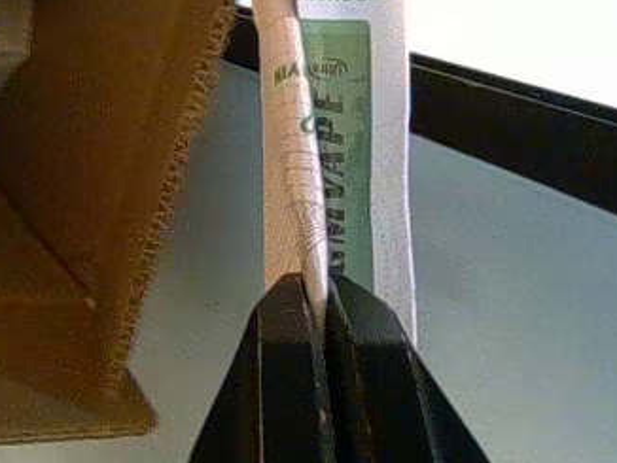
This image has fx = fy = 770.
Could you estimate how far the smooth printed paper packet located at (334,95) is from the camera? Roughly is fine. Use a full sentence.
The smooth printed paper packet located at (334,95) is at a depth of 0.14 m.
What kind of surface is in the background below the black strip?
A plain grey-blue tabletop
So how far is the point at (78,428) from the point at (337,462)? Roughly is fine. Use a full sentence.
A string stretched from the point at (78,428) to the point at (337,462) would measure 0.22 m.
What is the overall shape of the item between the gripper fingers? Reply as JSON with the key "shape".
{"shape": "long and narrow"}
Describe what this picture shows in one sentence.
A black gripper holds a white and green printed packet over a grey-blue surface, with a brown cardboard box on the left.
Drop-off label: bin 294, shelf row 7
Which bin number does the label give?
Bin 294
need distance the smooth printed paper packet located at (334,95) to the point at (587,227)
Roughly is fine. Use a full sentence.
A straight line from the smooth printed paper packet located at (334,95) to the point at (587,227) would be 0.14 m long.
